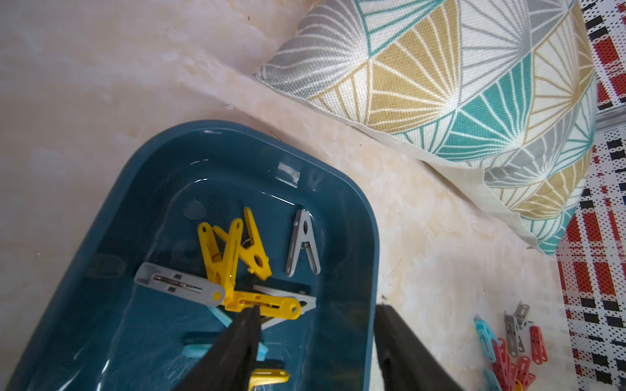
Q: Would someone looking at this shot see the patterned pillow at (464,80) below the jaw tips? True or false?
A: False
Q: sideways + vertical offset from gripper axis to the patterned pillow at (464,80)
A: Right 108 millimeters and up 84 millimeters
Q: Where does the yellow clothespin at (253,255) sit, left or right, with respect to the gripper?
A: Left
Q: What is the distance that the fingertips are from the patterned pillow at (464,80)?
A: 180 millimeters
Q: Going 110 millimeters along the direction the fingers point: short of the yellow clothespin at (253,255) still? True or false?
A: False
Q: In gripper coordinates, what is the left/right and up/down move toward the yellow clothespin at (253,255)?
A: Left 49 millimeters and down 30 millimeters
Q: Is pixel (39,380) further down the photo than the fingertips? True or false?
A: True
